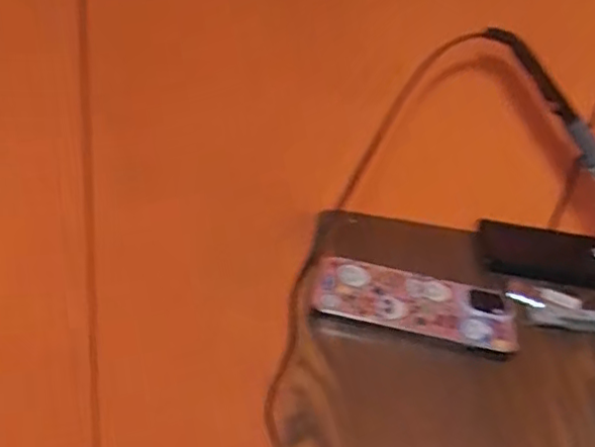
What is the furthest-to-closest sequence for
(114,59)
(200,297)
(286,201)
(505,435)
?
1. (200,297)
2. (286,201)
3. (505,435)
4. (114,59)

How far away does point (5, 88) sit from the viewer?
9.64 inches

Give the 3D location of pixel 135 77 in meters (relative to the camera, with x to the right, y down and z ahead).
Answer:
(-0.078, -0.070, 0.307)

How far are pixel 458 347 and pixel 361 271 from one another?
0.089 metres

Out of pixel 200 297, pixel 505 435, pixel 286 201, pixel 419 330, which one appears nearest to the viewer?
pixel 505 435

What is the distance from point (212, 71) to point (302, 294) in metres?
0.188

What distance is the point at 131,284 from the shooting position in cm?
66.5

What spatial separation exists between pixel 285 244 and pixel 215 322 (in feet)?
0.511

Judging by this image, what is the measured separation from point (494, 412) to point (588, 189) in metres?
0.232

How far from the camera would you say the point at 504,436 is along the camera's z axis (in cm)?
36.7

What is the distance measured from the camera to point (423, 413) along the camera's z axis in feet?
1.242

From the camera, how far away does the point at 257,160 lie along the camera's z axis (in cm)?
48.4

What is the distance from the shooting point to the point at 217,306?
2.257ft

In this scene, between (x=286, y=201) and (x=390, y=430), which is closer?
(x=390, y=430)

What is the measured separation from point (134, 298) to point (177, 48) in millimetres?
461

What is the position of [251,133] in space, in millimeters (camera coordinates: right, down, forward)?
(-32, -62, 443)

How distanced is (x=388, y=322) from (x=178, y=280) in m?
0.278

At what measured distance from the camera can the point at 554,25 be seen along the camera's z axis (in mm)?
466

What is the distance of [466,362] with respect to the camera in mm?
415

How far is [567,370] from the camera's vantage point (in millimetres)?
416

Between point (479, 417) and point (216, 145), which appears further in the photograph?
point (216, 145)

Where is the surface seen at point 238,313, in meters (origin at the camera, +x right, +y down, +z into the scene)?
(-0.064, 0.097, 0.694)
